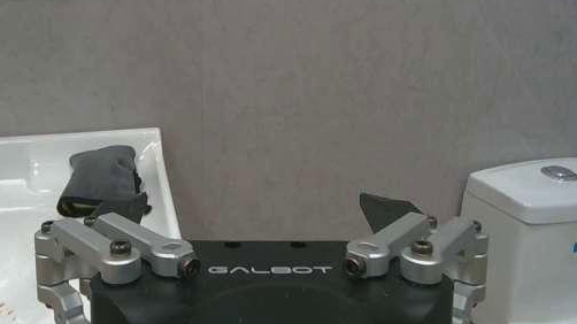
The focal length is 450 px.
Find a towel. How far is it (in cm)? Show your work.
Pixel: (104, 178)
Opposite edges: (69, 179), (143, 184)
Span in pixels = √((143 - 69)² + (184 - 179)²) = 74 px
Real span ≈ 10.8 cm
Depth = focal length × real span / span in pixels = 450 × 10.8 / 74 = 65.7 cm
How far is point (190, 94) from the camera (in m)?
0.815
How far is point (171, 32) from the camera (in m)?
0.778
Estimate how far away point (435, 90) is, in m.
0.921
